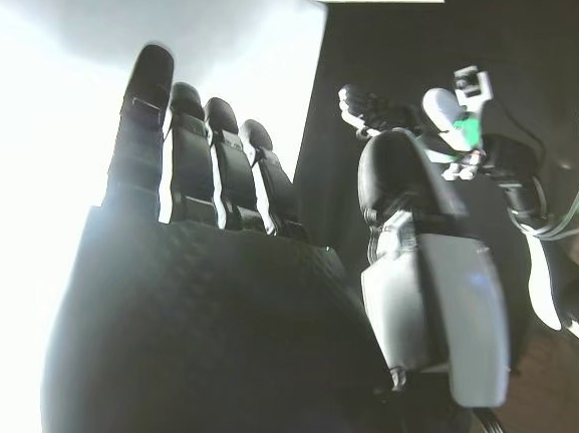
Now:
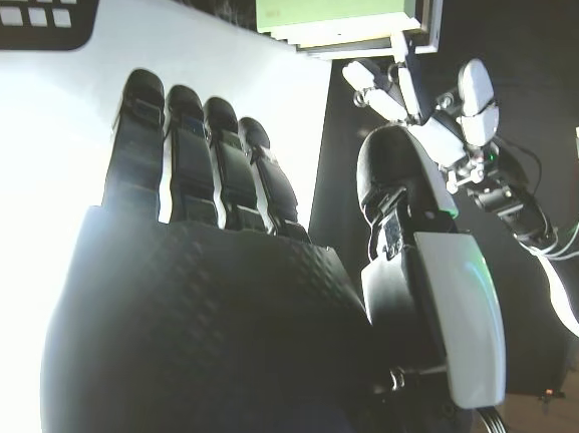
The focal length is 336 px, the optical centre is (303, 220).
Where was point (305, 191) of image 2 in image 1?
[289, 150]
